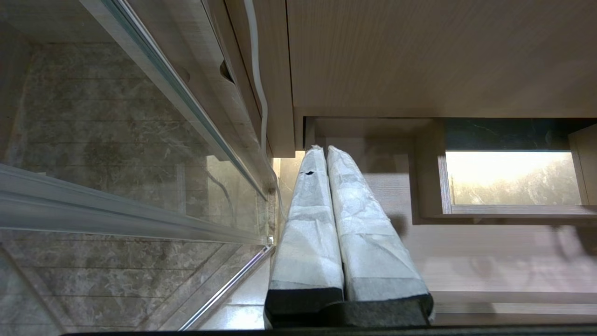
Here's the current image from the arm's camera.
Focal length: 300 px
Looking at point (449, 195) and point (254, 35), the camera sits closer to point (254, 35).
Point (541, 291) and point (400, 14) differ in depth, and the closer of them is point (400, 14).
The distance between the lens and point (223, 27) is 26.2 centimetres.
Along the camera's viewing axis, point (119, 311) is 81.7 centimetres out.
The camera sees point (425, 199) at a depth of 62.4 centimetres.
